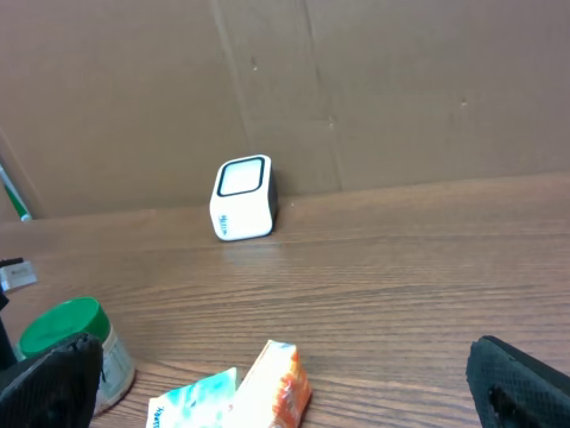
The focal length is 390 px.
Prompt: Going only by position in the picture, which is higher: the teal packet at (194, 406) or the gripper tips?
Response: In the picture, the gripper tips appear higher than the teal packet at (194, 406).

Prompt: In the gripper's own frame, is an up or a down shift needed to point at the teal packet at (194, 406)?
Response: It's down.

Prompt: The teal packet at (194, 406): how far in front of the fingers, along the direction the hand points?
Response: Around 12.5 cm to go.

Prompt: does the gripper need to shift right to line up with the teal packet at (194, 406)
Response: No

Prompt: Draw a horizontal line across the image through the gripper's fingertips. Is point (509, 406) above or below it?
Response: In the image, point (509, 406) is below the gripper's fingertips.

